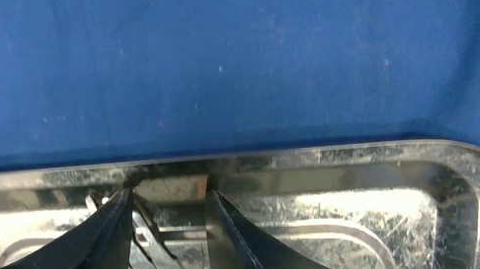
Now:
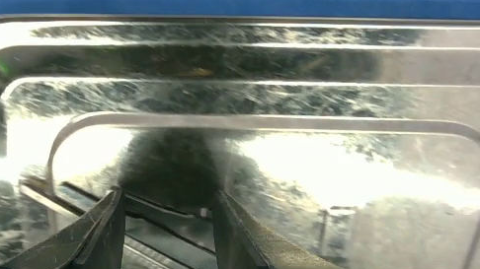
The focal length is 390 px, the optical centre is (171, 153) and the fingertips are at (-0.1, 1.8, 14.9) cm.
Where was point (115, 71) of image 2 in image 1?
[32, 206]
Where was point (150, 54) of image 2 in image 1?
[56, 192]
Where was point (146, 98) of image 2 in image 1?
[62, 223]
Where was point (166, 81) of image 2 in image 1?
[74, 210]
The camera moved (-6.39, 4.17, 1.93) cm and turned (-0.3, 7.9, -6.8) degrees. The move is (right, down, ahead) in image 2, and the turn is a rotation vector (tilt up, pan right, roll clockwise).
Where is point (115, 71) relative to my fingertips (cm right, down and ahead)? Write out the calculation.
Match in image 1: (32, 206)
Lens distortion: small
With the camera's turn undone = (32, 206) rotated by (0.3, -7.9, 6.8) degrees = (-38, 186)
Shift in x = -38 - 115 = -153 px
Pixels from centre = -38 - 171 = -209 px
Depth = (focal length * move right - pixels from centre * move ahead) / shift = (390 * (-6.39) - (-209) * 1.93) / (-153) = (-2492.1 - (-403.37)) / (-153) = -2088.73 / (-153) = 13.7 cm
Right of the camera = (x - centre x) * depth / focal length = (115 - 171) * 13.7 / 390 = -2.0 cm
Down from the camera = (y - centre y) * depth / focal length = (71 - 153) * 13.7 / 390 = -2.9 cm
From the fingertips = (right, down, depth) - fingertips = (-2.0, -2.9, 13.7) - (-0.1, 1.8, 14.9) = (-1.9, -4.7, -1.2) cm
Would closing now pinch that exact spot? no
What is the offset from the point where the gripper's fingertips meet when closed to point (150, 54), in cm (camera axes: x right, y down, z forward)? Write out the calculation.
Match in image 1: (56, 192)
Lens distortion: small
With the camera's turn undone = (56, 192) rotated by (0.3, -7.9, 6.8) degrees = (-9, 174)
Shift in x = -9 - 150 = -159 px
Pixels from centre = -9 - 171 = -180 px
Depth = (focal length * move right - pixels from centre * move ahead) / shift = (390 * (-6.39) - (-180) * 1.93) / (-159) = (-2492.1 - (-347.4)) / (-159) = -2144.7 / (-159) = 13.5 cm
Right of the camera = (x - centre x) * depth / focal length = (150 - 171) * 13.5 / 390 = -0.7 cm
Down from the camera = (y - centre y) * depth / focal length = (54 - 153) * 13.5 / 390 = -3.4 cm
From the fingertips = (right, down, depth) - fingertips = (-0.7, -3.4, 13.5) - (-0.1, 1.8, 14.9) = (-0.6, -5.2, -1.4) cm
Would closing now pinch that exact spot? no
